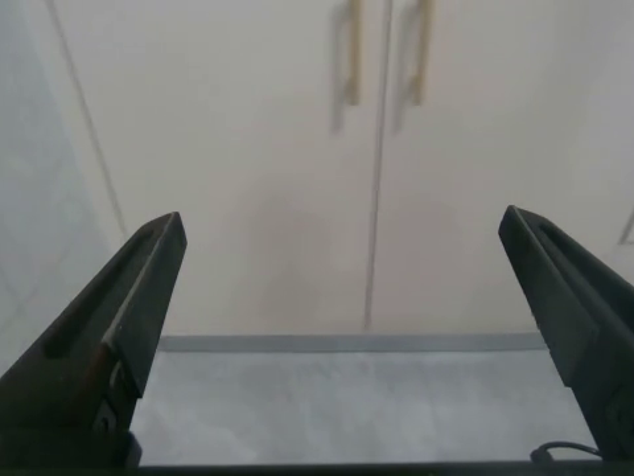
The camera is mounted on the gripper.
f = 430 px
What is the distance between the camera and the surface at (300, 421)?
30.2 in.
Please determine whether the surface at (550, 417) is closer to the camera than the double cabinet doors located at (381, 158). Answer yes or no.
No.
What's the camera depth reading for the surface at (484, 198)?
24.6 in.
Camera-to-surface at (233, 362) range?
33.2 in.
